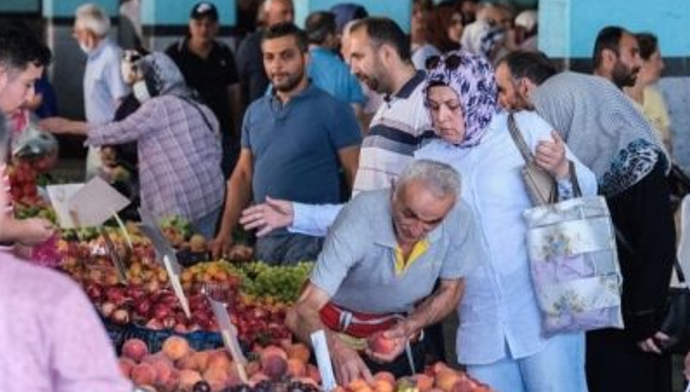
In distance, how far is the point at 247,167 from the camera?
404 inches

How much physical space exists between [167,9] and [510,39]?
9.39 feet

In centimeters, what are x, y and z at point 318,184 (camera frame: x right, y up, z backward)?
(-12, 5, -983)

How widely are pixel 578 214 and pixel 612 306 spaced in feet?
1.21

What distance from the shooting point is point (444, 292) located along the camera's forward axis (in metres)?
7.38

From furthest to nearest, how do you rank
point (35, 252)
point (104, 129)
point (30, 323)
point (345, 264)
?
point (104, 129) → point (35, 252) → point (345, 264) → point (30, 323)

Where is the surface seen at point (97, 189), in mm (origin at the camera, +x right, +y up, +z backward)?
(-975, 24, -8763)

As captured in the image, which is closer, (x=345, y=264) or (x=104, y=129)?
(x=345, y=264)

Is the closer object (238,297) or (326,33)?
(238,297)

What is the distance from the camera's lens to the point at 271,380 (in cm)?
735

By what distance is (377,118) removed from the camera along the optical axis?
8397 mm

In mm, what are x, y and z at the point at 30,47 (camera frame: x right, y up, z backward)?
(-1039, 490, -7347)

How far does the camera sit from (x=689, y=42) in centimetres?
1149

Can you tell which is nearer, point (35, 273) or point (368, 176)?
point (35, 273)

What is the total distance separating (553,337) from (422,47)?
29.5ft

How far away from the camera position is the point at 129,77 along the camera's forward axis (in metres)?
12.2

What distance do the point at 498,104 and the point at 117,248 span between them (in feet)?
9.10

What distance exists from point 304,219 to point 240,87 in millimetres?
7912

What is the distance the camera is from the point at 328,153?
9.84 metres

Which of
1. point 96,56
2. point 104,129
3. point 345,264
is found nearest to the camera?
point 345,264

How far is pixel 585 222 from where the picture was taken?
7.40 metres

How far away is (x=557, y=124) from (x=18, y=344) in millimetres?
4879

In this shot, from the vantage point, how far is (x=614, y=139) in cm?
839
